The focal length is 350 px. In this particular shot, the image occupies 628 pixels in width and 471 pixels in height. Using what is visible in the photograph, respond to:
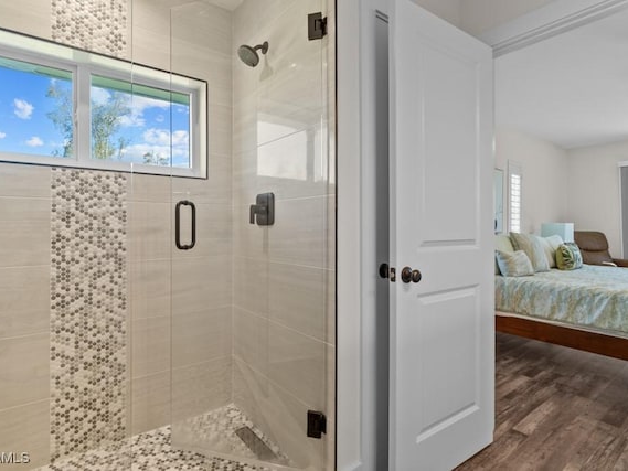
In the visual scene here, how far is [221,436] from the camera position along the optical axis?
1.75m

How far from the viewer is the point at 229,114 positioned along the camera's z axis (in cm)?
184

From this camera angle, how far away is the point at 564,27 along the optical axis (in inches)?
64.5

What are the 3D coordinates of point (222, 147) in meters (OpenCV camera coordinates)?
(-0.48, -0.46, 1.82)

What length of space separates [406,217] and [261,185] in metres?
0.74

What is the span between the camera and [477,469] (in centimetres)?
167

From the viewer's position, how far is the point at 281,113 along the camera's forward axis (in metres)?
1.66

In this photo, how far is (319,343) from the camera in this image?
1.48 m

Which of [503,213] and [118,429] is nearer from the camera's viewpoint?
[118,429]

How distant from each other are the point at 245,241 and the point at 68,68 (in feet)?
4.00

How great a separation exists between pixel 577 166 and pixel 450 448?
6536 mm

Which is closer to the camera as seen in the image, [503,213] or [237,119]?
[237,119]

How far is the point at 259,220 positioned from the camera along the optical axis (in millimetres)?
1775

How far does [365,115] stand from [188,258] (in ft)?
3.73

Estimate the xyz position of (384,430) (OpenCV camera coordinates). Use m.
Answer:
(0.31, 0.86, 1.56)

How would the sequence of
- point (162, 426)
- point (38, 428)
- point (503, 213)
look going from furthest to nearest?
1. point (503, 213)
2. point (162, 426)
3. point (38, 428)

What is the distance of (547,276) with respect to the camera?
352 centimetres

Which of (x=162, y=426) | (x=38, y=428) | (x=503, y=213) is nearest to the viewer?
(x=38, y=428)

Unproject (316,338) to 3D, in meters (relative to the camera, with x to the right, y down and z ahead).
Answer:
(0.01, 0.43, 1.49)

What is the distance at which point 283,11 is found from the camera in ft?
5.41

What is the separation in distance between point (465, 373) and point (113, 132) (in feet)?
6.96

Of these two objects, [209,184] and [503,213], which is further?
[503,213]

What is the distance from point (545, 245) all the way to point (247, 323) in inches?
154
